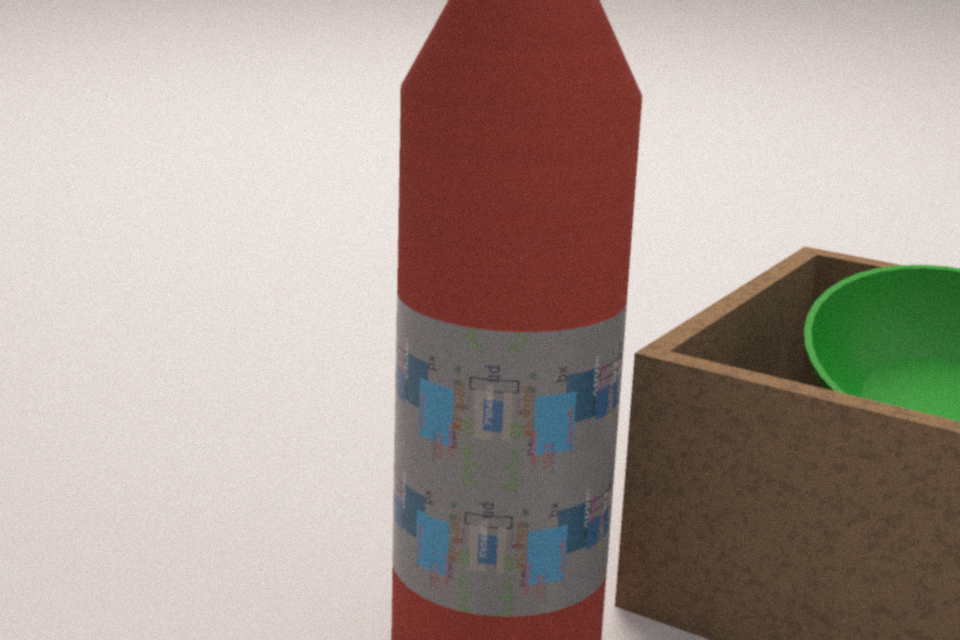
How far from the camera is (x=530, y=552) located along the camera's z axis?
517 millimetres

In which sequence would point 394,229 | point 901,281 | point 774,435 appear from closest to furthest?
point 774,435
point 901,281
point 394,229

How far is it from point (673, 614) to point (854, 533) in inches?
3.74

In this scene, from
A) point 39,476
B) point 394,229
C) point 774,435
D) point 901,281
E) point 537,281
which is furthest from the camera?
point 394,229

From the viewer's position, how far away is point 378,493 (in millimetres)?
706

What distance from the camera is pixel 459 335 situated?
0.492 m

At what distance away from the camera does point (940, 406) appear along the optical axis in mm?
612

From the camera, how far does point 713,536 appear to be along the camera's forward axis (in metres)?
0.573

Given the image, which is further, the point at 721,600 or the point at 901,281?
the point at 901,281

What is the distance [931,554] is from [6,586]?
0.390 meters

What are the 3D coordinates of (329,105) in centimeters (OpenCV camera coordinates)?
(-18.2, -26.0, 167.5)

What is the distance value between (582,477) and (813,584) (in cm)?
11.3

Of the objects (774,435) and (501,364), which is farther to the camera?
(774,435)

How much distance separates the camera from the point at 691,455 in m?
0.569

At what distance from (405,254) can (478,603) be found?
5.33 inches

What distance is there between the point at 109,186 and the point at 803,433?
2.902 feet

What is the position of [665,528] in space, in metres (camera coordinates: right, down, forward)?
(0.079, 0.088, 0.585)

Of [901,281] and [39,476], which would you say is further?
[39,476]

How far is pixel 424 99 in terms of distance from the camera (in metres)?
0.476

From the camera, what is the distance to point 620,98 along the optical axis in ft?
1.565

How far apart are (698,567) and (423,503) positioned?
132mm

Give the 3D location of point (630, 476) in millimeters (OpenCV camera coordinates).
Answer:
(64, 67, 588)

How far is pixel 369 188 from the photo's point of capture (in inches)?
51.14
